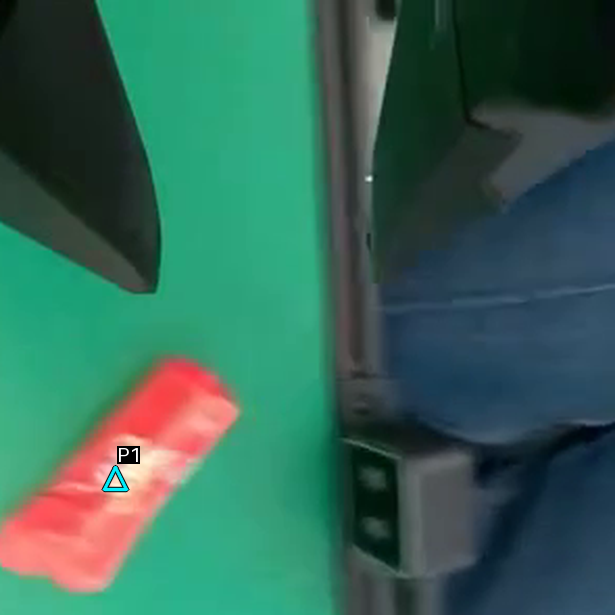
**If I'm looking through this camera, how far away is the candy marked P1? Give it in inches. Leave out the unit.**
8.3

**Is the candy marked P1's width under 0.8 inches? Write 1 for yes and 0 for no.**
0

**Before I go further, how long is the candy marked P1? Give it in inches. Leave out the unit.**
3.3

